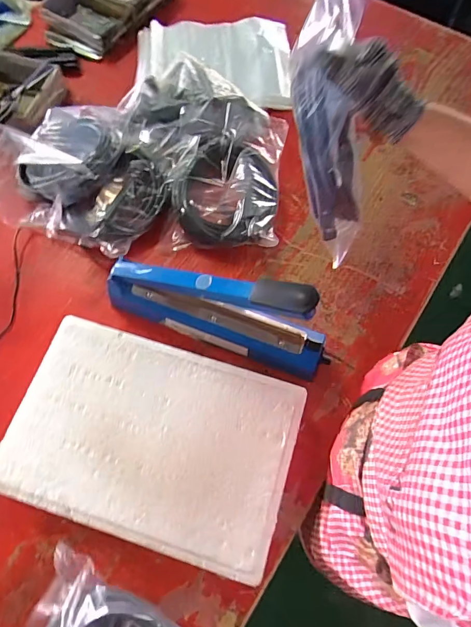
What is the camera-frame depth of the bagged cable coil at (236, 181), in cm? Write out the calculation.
Edge pixels: (236, 96), (236, 246)
Physical span parallel to the image plane: about 31.5 cm
Span in the image = 246 - 96 = 150 px
Focal length: about 400 px
Depth = focal length * physical span / span in the image = 400 * 31.5 / 150 = 84.0 cm
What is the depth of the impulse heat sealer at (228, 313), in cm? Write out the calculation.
Edge pixels: (115, 261), (325, 341)
Physical span parallel to the image plane: about 35.7 cm
Span in the image = sqrt((325 - 115)^2 + (341 - 261)^2) = 225 px
Depth = focal length * physical span / span in the image = 400 * 35.7 / 225 = 63.5 cm
